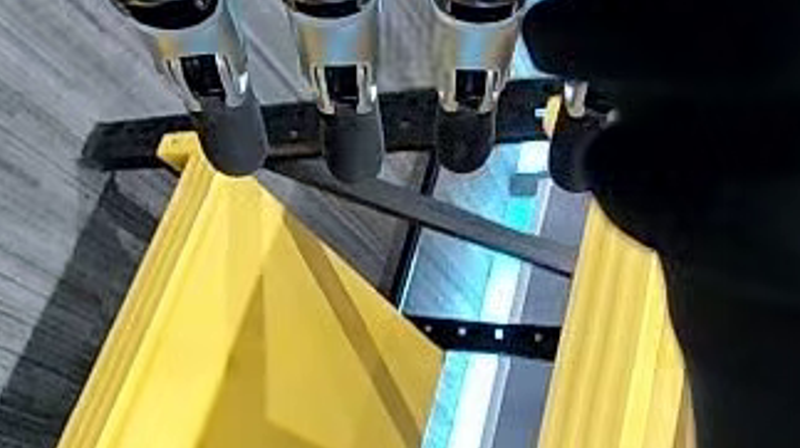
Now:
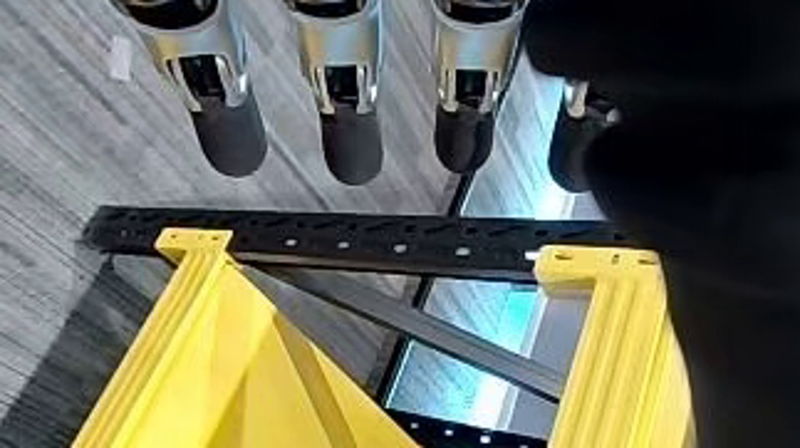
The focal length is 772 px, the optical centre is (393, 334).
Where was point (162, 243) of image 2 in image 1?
[164, 150]
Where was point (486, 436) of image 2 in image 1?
[500, 331]
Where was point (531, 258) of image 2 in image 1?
[539, 115]
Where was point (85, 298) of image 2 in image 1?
[92, 217]
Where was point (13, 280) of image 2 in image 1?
[20, 201]
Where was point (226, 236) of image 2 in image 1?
hidden
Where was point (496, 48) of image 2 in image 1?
on the gripper
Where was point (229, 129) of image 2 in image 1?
on the gripper
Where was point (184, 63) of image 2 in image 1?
on the gripper
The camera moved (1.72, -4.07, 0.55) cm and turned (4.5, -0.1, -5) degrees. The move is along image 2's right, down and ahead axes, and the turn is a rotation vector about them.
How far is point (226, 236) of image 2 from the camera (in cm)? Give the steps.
In image 1: hidden, so can't triangulate
Depth by eye: about 61.2 cm
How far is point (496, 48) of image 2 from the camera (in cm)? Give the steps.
In image 1: it moves with the camera, so can't triangulate
Depth by eye: about 15.3 cm
